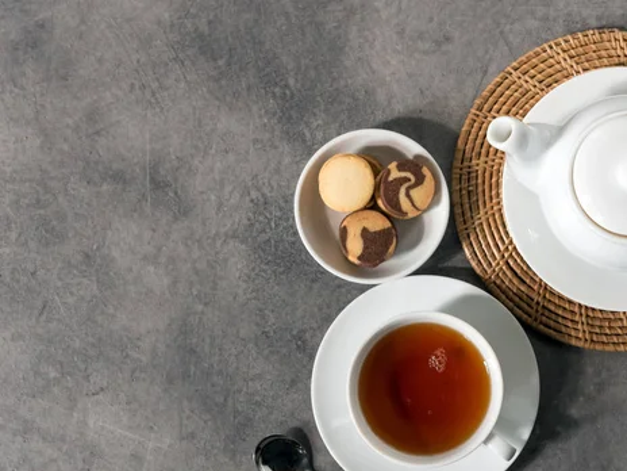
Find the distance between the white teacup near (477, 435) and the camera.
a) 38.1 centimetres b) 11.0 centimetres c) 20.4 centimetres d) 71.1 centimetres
d) 71.1 centimetres
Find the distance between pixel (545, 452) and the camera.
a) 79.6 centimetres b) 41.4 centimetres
a) 79.6 centimetres
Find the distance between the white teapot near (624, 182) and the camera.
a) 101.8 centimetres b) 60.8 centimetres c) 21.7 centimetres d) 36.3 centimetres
b) 60.8 centimetres
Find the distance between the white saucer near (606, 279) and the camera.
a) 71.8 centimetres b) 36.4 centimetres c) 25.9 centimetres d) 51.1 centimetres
a) 71.8 centimetres
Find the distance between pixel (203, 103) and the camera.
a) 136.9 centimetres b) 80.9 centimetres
b) 80.9 centimetres
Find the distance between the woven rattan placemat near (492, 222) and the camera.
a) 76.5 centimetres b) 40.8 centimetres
a) 76.5 centimetres
